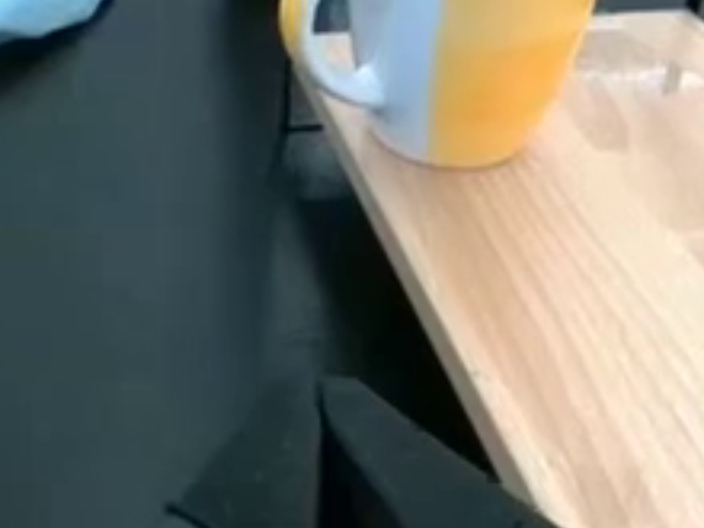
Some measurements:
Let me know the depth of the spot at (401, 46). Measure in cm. From where the picture was taken, the spot at (401, 46) is about 35.2 cm away.
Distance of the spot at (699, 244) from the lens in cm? The camera sees the spot at (699, 244) at a depth of 36.6 cm.
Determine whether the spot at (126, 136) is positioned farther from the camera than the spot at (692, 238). yep
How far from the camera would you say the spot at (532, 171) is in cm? Looking through the camera, the spot at (532, 171) is about 39.4 cm away.
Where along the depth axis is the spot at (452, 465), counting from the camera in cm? Along the camera's viewing axis, the spot at (452, 465) is 8.4 cm out.
